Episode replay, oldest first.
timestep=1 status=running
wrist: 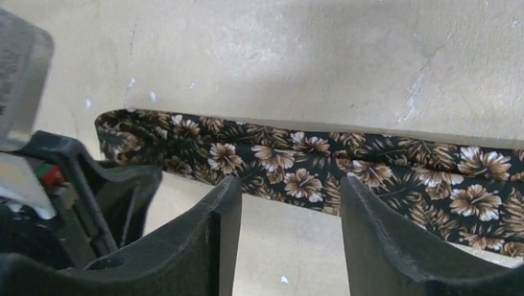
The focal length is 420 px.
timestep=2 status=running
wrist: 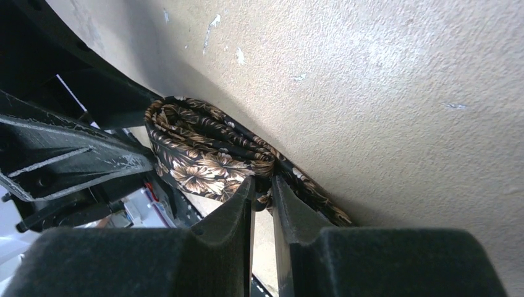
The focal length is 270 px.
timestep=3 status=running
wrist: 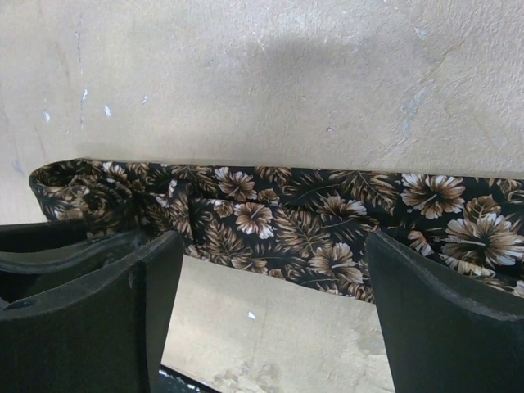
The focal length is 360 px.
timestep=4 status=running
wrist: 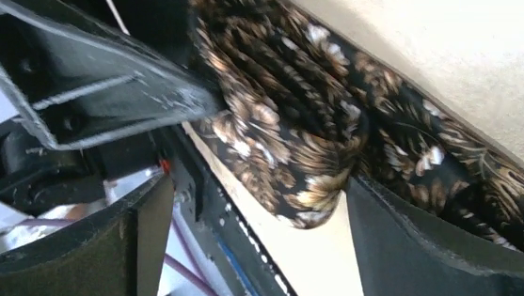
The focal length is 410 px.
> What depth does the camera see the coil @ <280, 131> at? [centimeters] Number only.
13.8
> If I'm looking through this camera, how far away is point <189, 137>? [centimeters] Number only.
36.7
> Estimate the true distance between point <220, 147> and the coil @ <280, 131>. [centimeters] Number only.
3.9
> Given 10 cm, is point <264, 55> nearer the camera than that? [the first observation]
No.
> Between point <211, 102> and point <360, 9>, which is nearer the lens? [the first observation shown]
point <360, 9>
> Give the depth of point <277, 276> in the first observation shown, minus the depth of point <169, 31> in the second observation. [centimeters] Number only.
13.5
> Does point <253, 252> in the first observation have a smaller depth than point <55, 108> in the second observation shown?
No.
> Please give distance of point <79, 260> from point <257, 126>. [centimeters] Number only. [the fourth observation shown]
8.2
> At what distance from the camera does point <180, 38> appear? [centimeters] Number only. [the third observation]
18.6
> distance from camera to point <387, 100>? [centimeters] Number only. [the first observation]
23.0
